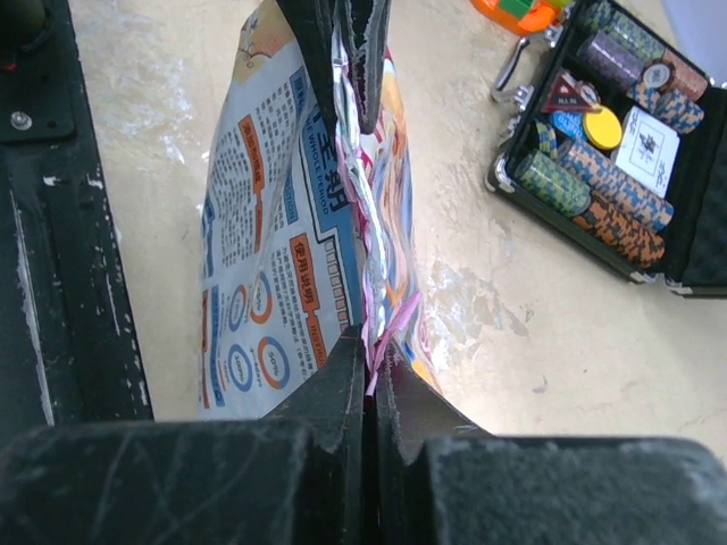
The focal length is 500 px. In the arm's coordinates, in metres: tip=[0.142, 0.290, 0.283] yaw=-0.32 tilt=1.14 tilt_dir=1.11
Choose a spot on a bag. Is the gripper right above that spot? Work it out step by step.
Bag: pixel (307, 210)
Where the gripper would land: (268, 409)
Gap right in the picture ≈ -0.020 m (measured in the arm's xy plane; from this camera angle, the point appears right of the landing spot)
Gap up in the picture ≈ 0.053 m
Picture right, in the arm's axes = (cos(yaw), sin(yaw)) = (cos(-0.32), sin(-0.32)) = (0.949, -0.315)
Picture up, in the arm's axes = (-sin(yaw), cos(yaw)) = (0.315, 0.949)
Move = gap right × picture right + gap up × picture up = -0.020 × (0.949, -0.315) + 0.053 × (0.315, 0.949) = (-0.002, 0.057) m
New position = tip + move = (0.142, 0.290) + (-0.002, 0.057) = (0.140, 0.347) m
Length of the move = √((-0.002)² + 0.057²) = 0.057 m
Lined up (within 0.02 m)? 0.057 ≥ 0.02, so no
